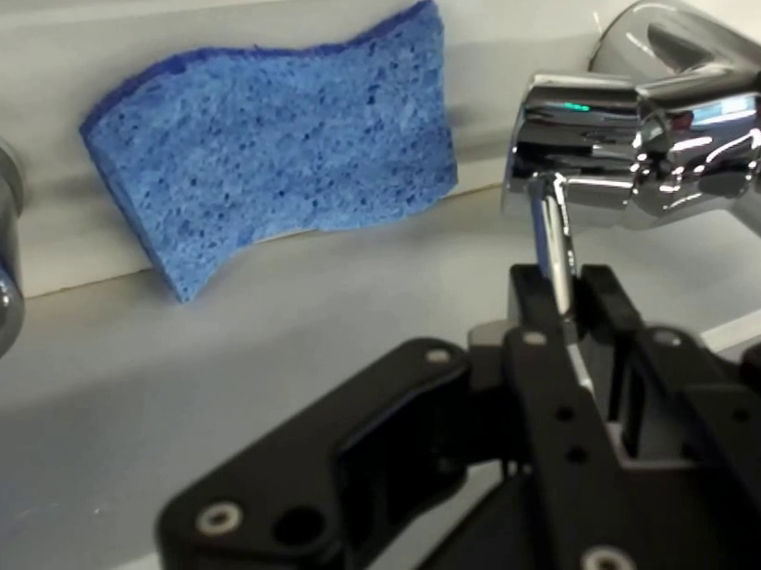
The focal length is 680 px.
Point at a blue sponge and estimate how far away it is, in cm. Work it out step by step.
Location: (255, 143)
Endpoints: (116, 202), (442, 76)
Size in pixels = √((442 − 116)² + (202 − 76)²) = 350 px
Actual size ≈ 10.4 cm
Depth = focal length × actual size / size in pixels = 680 × 10.4 / 350 = 20.2 cm
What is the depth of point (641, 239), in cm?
26.5
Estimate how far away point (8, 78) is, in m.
0.176
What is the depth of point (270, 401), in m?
0.197
